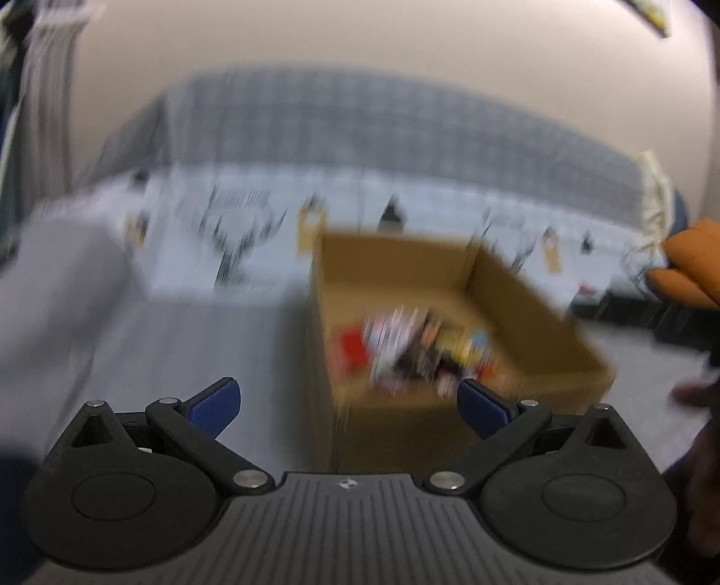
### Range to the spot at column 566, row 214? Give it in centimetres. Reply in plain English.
79.0 centimetres or so.

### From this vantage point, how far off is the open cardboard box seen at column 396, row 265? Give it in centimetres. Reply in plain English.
The depth is 53.6 centimetres.

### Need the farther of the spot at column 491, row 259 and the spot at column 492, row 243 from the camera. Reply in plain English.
The spot at column 492, row 243 sits farther back.

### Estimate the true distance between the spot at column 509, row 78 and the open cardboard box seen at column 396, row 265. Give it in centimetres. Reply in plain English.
They're about 77.4 centimetres apart.

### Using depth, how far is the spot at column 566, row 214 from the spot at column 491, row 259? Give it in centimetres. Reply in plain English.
I'd say 51.7 centimetres.

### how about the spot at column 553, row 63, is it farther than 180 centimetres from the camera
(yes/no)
no

